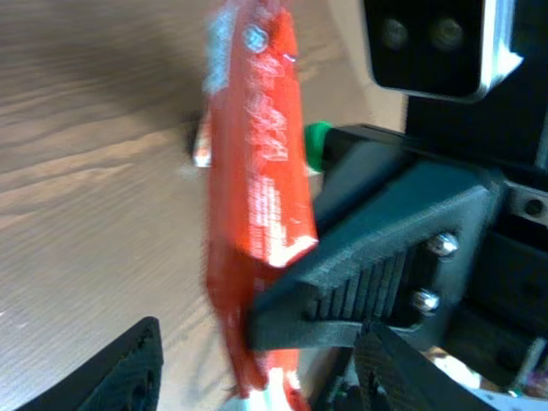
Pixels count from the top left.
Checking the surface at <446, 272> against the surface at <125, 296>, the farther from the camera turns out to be the surface at <125, 296>.
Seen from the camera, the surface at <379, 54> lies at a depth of 11.7 cm.
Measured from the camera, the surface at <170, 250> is 37.5 cm away.
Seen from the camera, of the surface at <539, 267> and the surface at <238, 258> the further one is the surface at <539, 267>.
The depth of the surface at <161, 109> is 40.2 cm.
